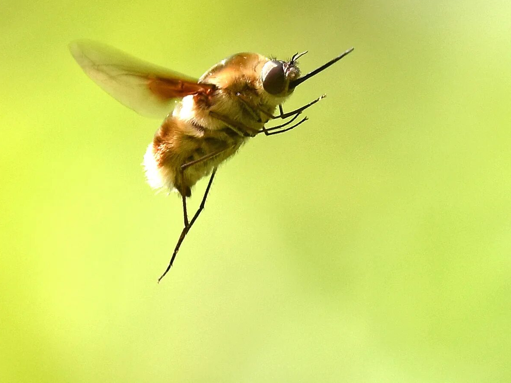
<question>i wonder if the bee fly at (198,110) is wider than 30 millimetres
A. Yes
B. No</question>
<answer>B</answer>
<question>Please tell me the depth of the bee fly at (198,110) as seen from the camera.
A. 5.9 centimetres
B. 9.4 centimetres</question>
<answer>A</answer>
